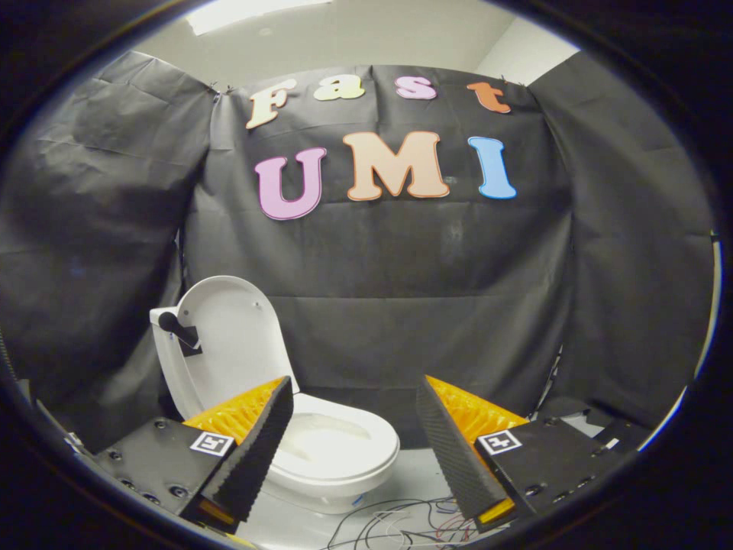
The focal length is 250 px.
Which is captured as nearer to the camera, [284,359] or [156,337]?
[156,337]

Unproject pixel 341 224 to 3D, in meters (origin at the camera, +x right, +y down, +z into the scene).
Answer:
(-0.080, -0.188, 0.800)

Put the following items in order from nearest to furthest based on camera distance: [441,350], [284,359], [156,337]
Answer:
1. [156,337]
2. [284,359]
3. [441,350]

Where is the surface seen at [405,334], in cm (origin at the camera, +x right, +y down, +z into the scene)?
(12.8, 21.8, 77.9)

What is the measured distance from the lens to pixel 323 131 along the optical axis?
76.5 centimetres

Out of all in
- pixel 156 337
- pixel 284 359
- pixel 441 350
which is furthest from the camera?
pixel 441 350

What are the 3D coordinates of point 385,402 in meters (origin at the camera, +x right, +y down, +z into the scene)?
(0.071, 0.514, 0.777)

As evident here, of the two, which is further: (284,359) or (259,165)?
(259,165)

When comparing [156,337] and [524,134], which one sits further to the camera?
[524,134]

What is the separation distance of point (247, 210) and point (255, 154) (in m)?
0.28

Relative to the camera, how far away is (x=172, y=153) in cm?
63.8

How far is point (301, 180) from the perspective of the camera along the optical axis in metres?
0.81

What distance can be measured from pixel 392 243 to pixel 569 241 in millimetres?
676

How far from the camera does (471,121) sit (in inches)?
28.29

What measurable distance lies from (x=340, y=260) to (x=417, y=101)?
0.79 meters

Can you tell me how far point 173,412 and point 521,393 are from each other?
124.0cm

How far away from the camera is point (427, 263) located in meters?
0.77

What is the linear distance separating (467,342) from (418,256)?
14.50 inches

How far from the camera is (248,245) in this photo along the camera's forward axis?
2.782 feet

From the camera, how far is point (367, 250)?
0.79 metres

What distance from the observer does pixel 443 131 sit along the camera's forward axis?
2.389 feet

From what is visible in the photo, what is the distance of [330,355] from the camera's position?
80.0cm

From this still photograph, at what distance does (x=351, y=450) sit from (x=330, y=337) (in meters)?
0.44
